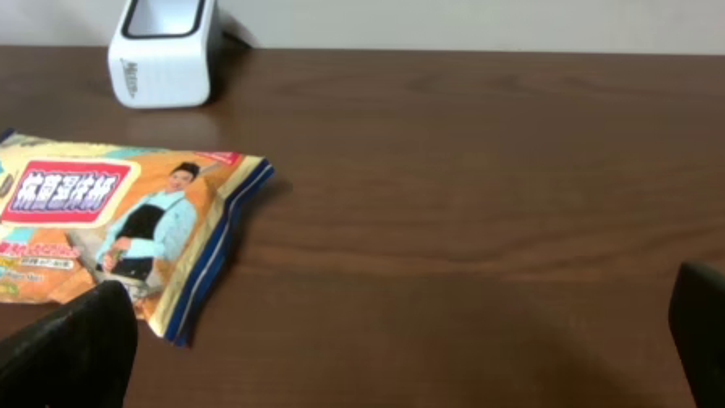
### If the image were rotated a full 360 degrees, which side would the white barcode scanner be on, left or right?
left

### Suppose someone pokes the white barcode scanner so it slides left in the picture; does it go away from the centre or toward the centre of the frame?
away from the centre

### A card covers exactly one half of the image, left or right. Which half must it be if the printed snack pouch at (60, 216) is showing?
right

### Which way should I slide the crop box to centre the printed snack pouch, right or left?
left

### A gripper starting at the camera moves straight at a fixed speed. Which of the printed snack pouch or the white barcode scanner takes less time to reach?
the printed snack pouch

